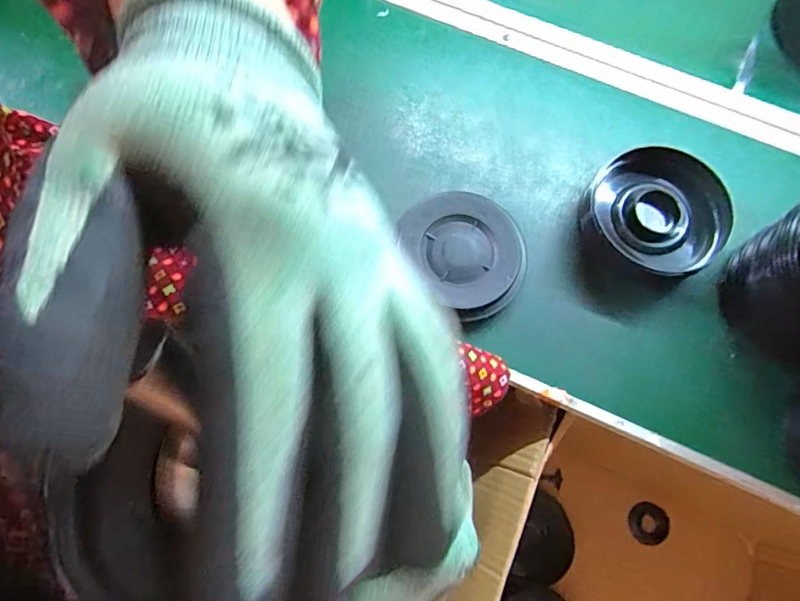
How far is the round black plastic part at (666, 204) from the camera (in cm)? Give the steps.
Edges: (580, 217), (733, 217)
True size ≈ 14.1 cm
Apparent size = 733 - 580 = 153 px
Focal length ≈ 480 px
Depth = focal length × true size / apparent size = 480 × 14.1 / 153 = 44.2 cm
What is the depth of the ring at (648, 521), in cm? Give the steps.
Edges: (648, 501), (648, 546)
True size ≈ 7.0 cm
Apparent size = 546 - 501 = 45 px
Depth = focal length × true size / apparent size = 480 × 7.0 / 45 = 74.7 cm
